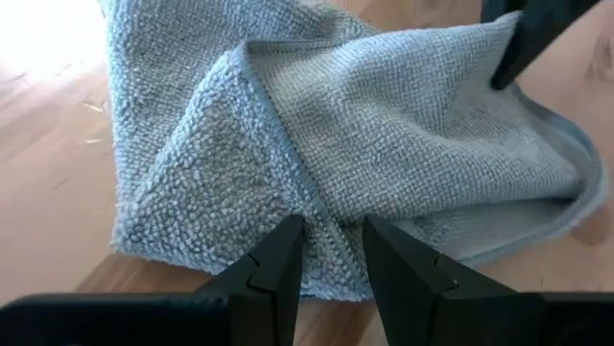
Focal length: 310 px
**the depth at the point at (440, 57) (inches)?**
5.1 in.

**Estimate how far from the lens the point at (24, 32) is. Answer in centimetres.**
14.5 cm.

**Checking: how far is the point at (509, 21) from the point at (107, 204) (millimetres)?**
177 mm.

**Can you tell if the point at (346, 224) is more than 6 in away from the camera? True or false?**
False.

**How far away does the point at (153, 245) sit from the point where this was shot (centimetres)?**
10.2 cm.

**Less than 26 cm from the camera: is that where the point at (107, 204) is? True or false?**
True.

